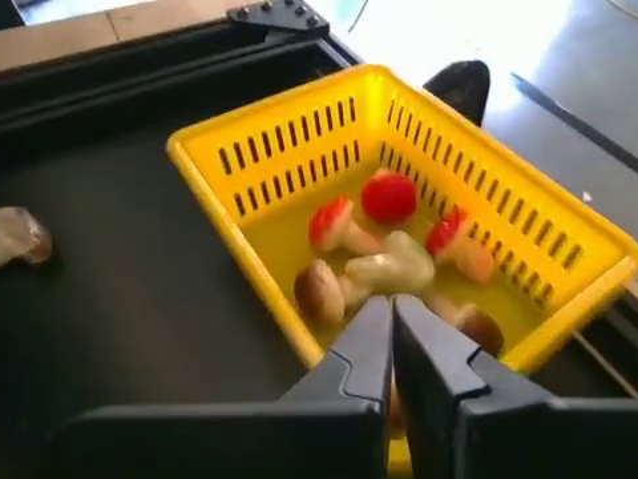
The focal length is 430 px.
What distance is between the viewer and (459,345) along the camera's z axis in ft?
0.243

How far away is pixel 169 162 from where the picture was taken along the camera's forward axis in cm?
26.6

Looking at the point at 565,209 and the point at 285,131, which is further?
the point at 285,131

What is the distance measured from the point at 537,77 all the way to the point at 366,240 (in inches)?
79.12

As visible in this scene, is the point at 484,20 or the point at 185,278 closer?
the point at 185,278

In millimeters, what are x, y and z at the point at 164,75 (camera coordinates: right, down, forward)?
(-102, -109, 293)

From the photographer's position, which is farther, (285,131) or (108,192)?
(108,192)

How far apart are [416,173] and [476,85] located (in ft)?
0.294

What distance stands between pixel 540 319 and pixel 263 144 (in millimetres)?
148

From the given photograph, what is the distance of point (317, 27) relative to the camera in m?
0.321

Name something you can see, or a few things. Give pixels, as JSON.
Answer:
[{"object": "yellow basket", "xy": [427, 238]}]

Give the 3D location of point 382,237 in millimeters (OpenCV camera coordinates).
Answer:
(32, -1, 211)

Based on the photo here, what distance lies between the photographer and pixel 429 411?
71 millimetres

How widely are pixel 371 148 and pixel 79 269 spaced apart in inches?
6.34

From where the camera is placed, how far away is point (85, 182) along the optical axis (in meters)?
0.260

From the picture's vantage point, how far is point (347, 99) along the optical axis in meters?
0.216

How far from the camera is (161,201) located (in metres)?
0.246

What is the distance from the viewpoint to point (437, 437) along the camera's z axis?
0.219 feet
